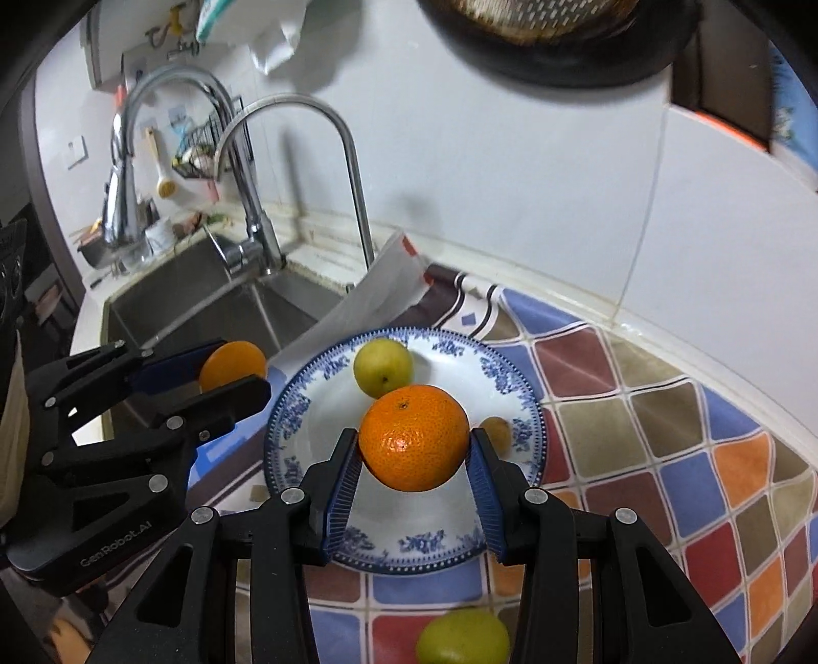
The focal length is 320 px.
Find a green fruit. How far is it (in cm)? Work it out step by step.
Pixel: (382, 367)
Edges: (355, 378), (410, 353)
Span in the image = sqrt((410 - 355)^2 + (378 - 353)^2) = 60 px
Physical span ≈ 4.7 cm
Depth = focal length * physical span / span in the image = 320 * 4.7 / 60 = 25.1 cm
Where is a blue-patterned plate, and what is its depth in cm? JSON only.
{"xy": [396, 533], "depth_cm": 17.8}
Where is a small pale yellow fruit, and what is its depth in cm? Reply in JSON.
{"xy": [498, 429], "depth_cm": 20.9}
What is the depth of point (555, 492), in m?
0.191
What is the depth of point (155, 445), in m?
0.073
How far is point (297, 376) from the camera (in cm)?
26.9
